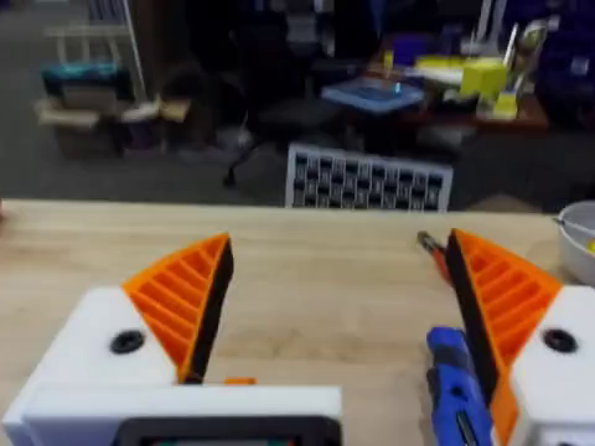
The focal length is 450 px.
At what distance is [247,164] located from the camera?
3156 mm

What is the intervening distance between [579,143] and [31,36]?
5363 millimetres

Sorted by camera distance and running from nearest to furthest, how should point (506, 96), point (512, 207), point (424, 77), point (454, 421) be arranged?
point (454, 421) < point (506, 96) < point (424, 77) < point (512, 207)

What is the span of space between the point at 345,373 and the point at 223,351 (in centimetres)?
13.3

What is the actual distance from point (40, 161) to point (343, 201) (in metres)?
2.596

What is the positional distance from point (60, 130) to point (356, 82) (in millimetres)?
2634

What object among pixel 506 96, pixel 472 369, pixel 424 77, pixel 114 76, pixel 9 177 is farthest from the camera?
pixel 114 76

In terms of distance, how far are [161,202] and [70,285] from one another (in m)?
2.197

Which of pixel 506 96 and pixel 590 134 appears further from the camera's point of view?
pixel 590 134

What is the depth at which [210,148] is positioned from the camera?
3.426 meters

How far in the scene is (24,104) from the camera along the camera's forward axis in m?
4.508

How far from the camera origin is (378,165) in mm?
1625

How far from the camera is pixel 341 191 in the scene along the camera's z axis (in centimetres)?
171.5

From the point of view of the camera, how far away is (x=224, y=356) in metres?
0.493

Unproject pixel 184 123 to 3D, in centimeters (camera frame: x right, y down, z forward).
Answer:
(-84.7, -75.3, 347.6)

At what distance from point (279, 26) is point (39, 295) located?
2347mm

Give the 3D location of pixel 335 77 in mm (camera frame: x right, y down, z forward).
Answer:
(282, -1083, 3336)

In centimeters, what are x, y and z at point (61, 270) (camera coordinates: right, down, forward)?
(-31.7, 6.4, 63.9)

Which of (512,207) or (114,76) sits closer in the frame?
(512,207)

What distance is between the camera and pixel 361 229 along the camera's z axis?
686mm

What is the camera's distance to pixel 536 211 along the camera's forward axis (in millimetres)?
2235

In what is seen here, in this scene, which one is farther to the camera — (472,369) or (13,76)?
(13,76)

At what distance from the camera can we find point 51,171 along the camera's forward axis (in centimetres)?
319.7
